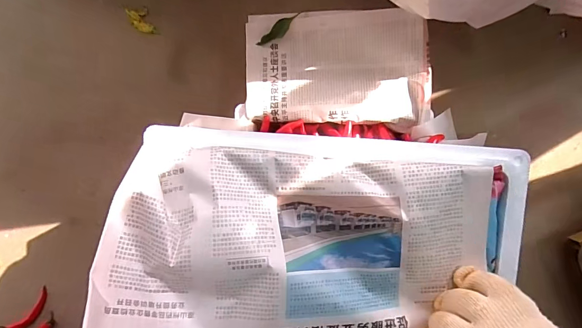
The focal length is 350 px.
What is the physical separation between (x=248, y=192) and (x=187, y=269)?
8.6cm

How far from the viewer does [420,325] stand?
13.79 inches

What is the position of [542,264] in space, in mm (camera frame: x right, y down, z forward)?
(469, 187, 627)

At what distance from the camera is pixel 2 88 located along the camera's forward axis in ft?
2.364

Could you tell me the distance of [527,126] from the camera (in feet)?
2.110

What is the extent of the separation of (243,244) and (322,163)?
107 mm

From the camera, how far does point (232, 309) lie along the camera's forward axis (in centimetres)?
32.2

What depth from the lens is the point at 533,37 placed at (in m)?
0.598

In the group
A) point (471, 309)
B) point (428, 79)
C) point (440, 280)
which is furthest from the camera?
point (428, 79)

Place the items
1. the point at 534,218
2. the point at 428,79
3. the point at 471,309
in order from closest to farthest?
the point at 471,309 < the point at 428,79 < the point at 534,218

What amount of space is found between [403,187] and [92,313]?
0.279m

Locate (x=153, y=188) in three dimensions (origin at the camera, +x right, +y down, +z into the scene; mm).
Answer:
(-126, 23, 330)

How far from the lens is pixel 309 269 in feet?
1.093

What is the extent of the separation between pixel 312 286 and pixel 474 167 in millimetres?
191

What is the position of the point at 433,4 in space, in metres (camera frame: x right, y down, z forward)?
(0.174, -0.194, 0.420)

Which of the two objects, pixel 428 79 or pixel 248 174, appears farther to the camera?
pixel 428 79

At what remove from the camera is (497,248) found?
13.69 inches

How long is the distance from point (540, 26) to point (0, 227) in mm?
1102

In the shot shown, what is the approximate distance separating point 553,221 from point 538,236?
1.50 inches

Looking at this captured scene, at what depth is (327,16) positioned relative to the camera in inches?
20.64

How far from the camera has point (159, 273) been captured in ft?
1.047

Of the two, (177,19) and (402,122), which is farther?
(177,19)

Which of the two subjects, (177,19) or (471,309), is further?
(177,19)
